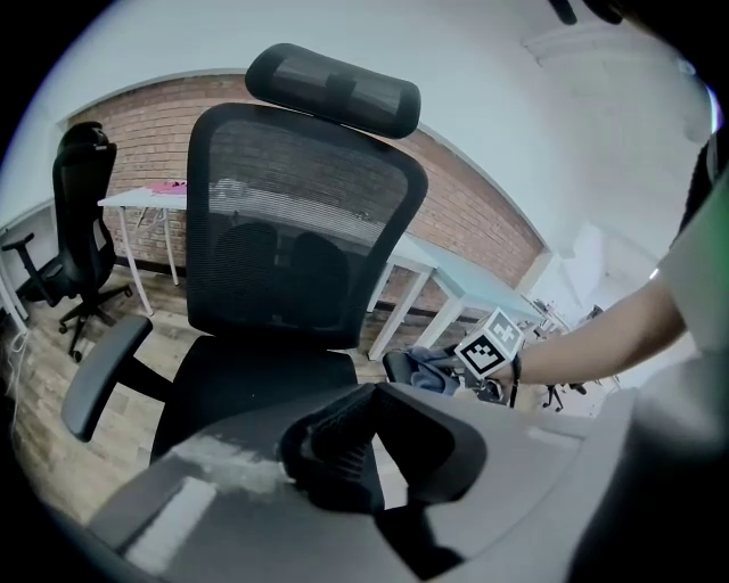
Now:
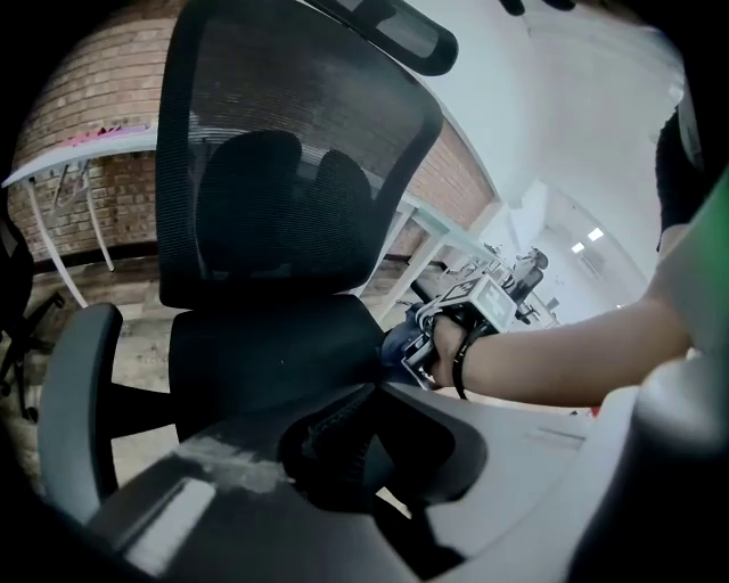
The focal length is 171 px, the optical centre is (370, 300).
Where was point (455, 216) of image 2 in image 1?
[501, 272]
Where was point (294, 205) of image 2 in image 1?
[279, 274]
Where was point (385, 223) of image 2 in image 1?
[369, 289]
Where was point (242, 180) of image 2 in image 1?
[241, 255]
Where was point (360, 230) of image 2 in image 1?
[342, 295]
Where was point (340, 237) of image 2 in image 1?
[322, 301]
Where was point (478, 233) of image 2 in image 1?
[528, 289]
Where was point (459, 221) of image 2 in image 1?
[506, 277]
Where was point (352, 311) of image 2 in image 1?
[342, 369]
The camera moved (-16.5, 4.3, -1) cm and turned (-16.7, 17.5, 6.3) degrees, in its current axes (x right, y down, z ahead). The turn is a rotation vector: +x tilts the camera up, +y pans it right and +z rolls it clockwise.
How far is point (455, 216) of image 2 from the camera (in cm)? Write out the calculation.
Same point in image 1: (501, 272)
Lens distortion: too large to triangulate
Depth by eye ≈ 185.6 cm
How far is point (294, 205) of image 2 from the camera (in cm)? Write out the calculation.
Same point in image 1: (279, 274)
Lens distortion: too large to triangulate
Depth by eye ≈ 24.5 cm
